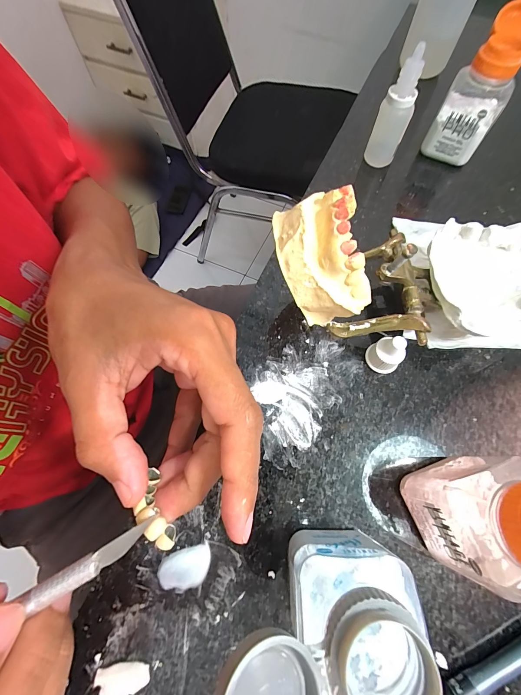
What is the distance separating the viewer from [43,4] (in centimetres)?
97.0

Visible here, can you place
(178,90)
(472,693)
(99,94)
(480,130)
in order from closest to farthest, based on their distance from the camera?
(472,693)
(480,130)
(178,90)
(99,94)

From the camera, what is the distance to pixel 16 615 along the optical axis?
0.092 m

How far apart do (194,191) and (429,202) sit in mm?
1312

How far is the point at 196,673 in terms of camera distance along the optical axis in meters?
0.124

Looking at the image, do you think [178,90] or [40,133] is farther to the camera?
[178,90]

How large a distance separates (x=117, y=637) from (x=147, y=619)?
1.4 centimetres

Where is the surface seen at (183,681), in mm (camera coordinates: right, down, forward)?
(-34, 146, 123)

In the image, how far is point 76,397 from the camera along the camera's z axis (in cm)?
11.7

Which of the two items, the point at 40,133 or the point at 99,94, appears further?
the point at 99,94

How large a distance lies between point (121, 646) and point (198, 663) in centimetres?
3.6

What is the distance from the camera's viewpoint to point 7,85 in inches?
7.71

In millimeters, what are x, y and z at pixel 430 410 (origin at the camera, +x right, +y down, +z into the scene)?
(101, 37, 167)

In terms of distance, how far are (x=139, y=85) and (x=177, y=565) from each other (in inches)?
59.20

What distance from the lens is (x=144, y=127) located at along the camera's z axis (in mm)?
1220

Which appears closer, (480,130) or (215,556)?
(215,556)

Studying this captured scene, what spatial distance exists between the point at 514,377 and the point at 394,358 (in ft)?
0.272

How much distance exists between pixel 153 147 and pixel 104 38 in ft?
1.147

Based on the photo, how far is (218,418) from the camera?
0.350 ft

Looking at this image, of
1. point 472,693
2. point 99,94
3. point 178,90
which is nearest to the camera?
point 472,693

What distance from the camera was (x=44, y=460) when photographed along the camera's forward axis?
29.7 cm

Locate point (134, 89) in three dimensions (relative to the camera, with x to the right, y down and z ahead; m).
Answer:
(-0.490, -1.002, 1.093)

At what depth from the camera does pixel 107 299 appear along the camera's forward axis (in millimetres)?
125
